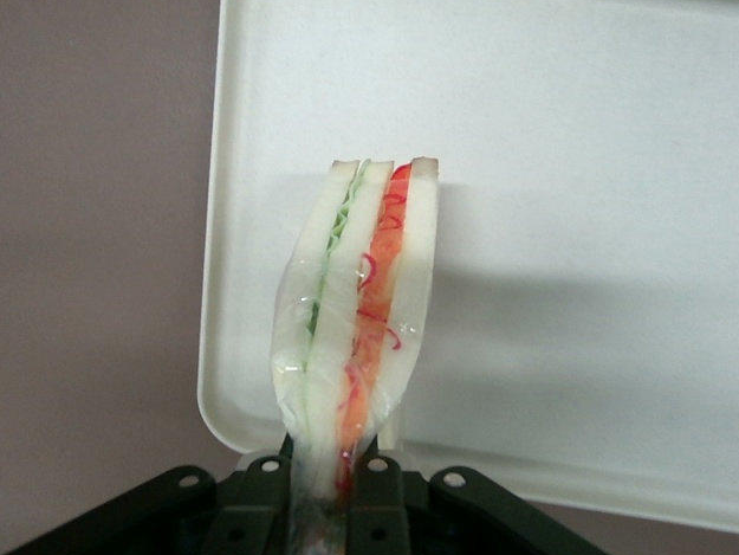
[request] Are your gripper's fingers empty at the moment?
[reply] No, they are closed on something in clear wrapping.
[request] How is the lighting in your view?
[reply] It is rather dim and soft, with a faint shadow falling on the right side.
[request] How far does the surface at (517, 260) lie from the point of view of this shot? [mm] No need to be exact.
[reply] Its depth is about 239 mm.
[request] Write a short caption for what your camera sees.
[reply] Gripper holding a wrapped sandwich
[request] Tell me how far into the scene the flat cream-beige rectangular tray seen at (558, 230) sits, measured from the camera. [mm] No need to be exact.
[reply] About 234 mm.
